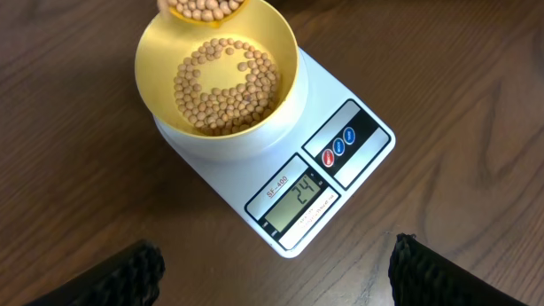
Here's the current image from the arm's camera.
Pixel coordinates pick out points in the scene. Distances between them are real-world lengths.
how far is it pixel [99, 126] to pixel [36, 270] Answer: 5.4 in
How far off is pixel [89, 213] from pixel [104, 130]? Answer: 3.1 in
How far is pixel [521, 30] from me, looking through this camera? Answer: 12.1 in
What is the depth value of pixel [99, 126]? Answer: 11.3 in
